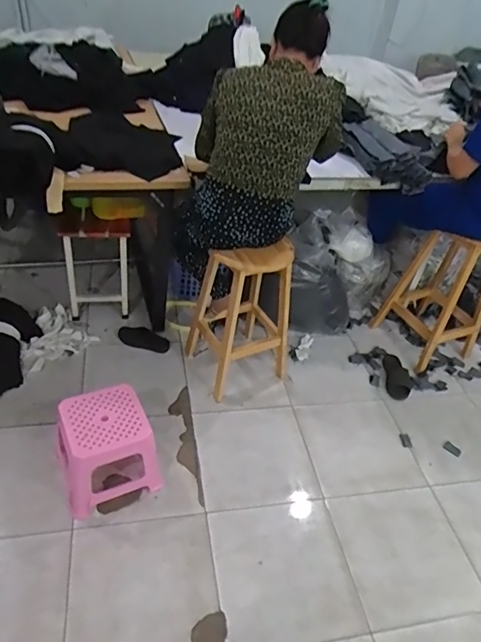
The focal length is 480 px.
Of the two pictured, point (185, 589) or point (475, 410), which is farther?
point (475, 410)

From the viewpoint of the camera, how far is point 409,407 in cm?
195.5

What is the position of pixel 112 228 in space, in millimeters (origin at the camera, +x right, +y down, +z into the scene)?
(-477, -345, 1785)

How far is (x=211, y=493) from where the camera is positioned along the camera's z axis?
5.072 feet

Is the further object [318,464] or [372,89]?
[372,89]

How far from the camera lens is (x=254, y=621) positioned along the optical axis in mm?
1289

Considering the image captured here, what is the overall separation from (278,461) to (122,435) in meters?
0.565

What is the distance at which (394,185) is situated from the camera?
1831mm

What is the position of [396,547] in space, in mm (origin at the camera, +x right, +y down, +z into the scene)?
(483, 702, 1481)

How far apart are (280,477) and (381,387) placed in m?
0.667

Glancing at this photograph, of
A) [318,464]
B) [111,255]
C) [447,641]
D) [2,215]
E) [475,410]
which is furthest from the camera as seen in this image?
[111,255]

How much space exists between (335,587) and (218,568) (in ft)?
1.119

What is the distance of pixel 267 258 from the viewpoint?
1577 millimetres

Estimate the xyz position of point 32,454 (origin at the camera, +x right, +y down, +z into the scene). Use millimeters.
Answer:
(-658, 421, 1512)

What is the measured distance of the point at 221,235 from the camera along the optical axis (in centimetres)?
149.2

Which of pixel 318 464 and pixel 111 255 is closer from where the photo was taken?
pixel 318 464

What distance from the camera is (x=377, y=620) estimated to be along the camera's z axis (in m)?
1.314

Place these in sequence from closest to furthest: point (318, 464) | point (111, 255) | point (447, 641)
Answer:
point (447, 641) < point (318, 464) < point (111, 255)

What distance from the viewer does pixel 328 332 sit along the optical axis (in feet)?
7.113

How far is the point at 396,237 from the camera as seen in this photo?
2.209 meters

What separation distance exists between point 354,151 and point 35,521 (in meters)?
1.671

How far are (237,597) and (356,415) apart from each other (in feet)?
2.739

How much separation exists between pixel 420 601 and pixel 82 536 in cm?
99.7
